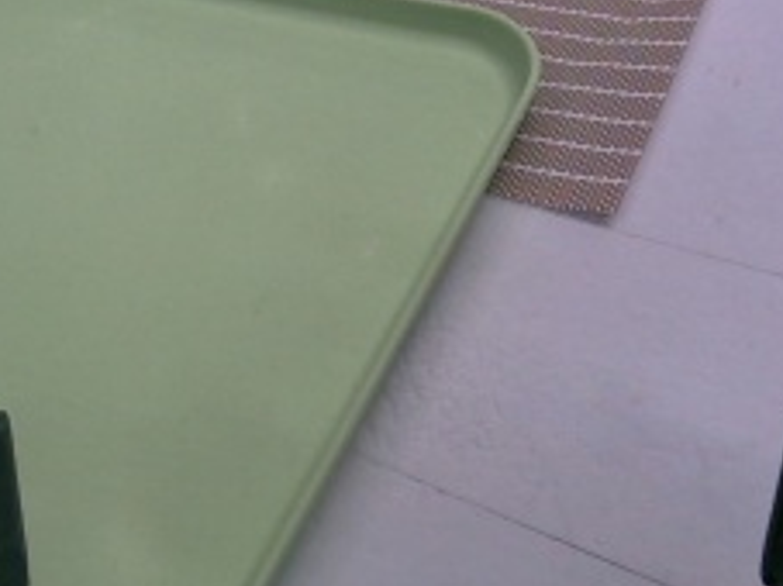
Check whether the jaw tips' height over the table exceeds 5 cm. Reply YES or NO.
YES
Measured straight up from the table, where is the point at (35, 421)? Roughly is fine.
0 cm
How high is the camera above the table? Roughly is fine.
18 cm
